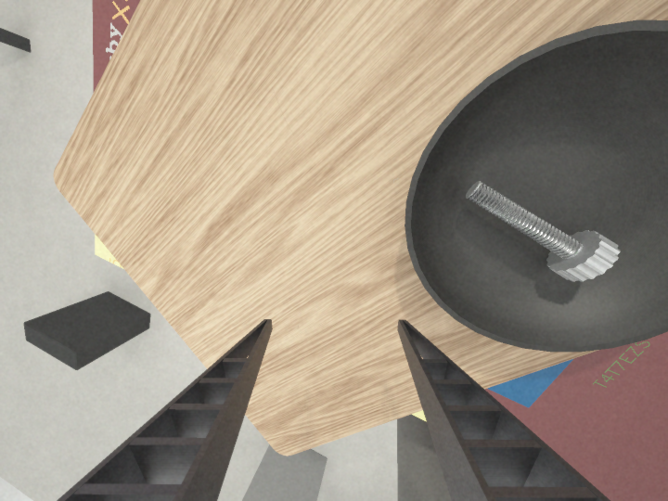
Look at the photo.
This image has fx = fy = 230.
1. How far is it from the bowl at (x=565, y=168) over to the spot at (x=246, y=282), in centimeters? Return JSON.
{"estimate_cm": 21.0}
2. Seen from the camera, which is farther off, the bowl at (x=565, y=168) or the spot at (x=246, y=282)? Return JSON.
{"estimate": "spot at (x=246, y=282)"}
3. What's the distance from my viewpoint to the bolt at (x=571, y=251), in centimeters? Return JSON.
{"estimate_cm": 11.1}
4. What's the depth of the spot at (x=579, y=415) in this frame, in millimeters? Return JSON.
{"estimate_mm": 151}
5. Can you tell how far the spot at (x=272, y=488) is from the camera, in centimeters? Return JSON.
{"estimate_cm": 110.0}
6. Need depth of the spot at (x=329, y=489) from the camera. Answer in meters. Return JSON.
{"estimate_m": 1.354}
